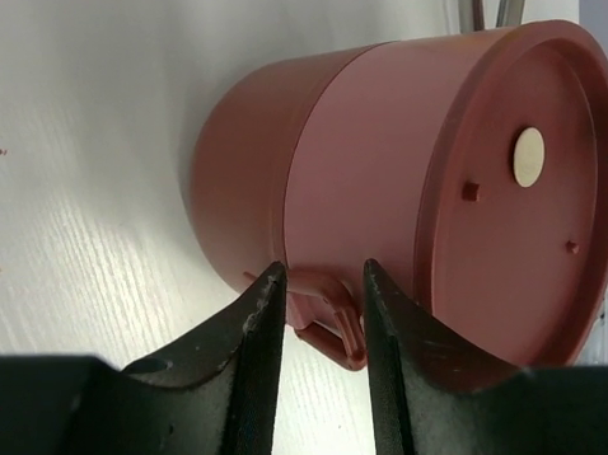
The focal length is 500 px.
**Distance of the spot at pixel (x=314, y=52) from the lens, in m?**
Roughly 0.30 m

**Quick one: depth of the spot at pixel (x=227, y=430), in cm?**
Roughly 7 cm

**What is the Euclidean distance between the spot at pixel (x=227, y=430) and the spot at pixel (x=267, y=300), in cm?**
Roughly 4 cm

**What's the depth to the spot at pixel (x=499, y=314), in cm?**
Roughly 18 cm

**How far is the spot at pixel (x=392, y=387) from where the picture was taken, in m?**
Roughly 0.08 m

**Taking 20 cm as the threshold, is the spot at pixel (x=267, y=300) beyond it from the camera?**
No

